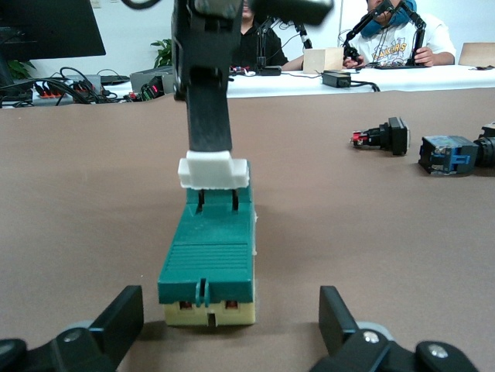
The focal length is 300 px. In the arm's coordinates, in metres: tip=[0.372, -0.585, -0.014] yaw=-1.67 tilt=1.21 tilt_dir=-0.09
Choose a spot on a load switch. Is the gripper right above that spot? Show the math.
Load switch: at (207, 260)
Going straight down, the gripper lands at: (231, 302)
Offset right in the picture ≈ -0.008 m
Offset up in the picture ≈ -0.007 m (as if seen from straight overhead; perspective puts the point's pixel above the landing spot)
Picture right, in the arm's axes = (cos(yaw), sin(yaw)) = (cos(-1.67), sin(-1.67)) = (-0.099, -0.995)
Picture up, in the arm's axes = (-sin(yaw), cos(yaw)) = (0.995, -0.099)
Move = offset right × picture right + offset up × picture up = -0.008 × (-0.099, -0.995) + (-0.007) × (0.995, -0.099) = (-0.006, 0.009) m
Target = tip + move = (0.372, -0.585) + (-0.006, 0.009) = (0.366, -0.576) m
Distance to move = √((-0.006)² + 0.009²) = 0.011 m
Lined up (within 0.02 m)? 0.011 < 0.02, so yes
